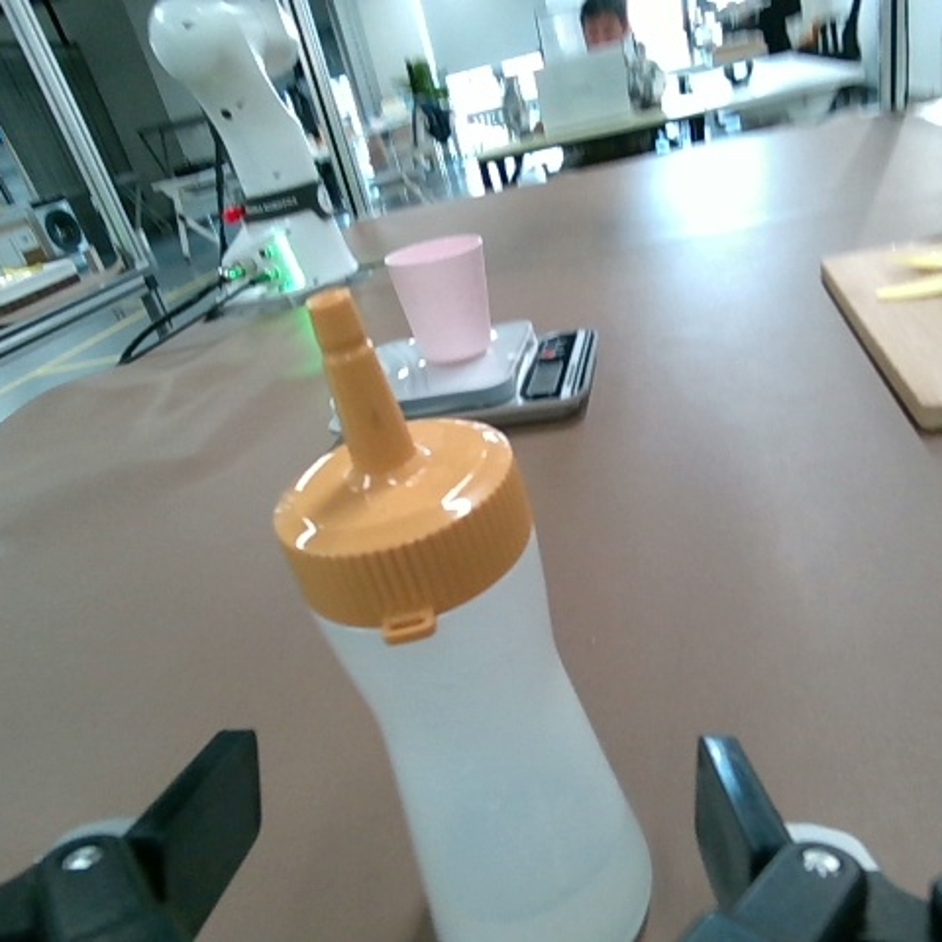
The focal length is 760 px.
Prompt: Tell me which is closer to the gripper: the translucent whitish squeeze bottle at (405, 530) or the pink cup at (440, 273). Format: JSON
Response: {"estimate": "translucent whitish squeeze bottle"}

